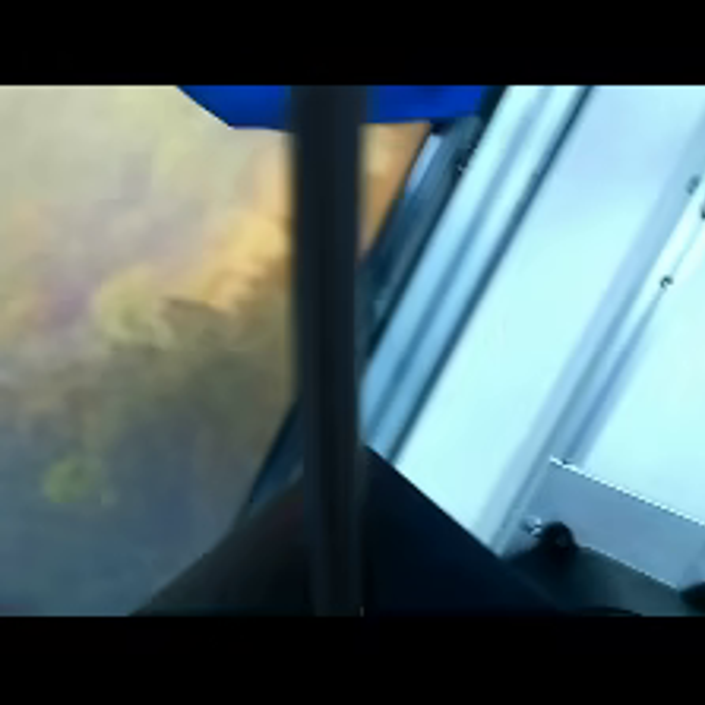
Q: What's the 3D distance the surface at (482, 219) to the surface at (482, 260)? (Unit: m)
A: 0.023 meters
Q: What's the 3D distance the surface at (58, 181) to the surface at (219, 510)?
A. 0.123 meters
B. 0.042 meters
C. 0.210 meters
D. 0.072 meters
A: C. 0.210 meters
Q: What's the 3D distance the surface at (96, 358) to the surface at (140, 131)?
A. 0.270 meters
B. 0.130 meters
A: B. 0.130 meters
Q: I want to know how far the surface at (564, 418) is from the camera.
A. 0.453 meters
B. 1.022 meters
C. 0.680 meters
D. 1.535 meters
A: A. 0.453 meters
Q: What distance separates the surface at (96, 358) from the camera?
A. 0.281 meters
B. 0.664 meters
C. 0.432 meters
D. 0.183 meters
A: C. 0.432 meters
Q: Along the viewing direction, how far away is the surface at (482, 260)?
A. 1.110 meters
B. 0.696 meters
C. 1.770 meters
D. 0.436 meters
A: D. 0.436 meters
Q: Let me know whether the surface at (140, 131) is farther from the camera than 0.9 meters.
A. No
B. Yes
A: A. No
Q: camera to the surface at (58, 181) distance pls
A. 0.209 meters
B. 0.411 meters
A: B. 0.411 meters
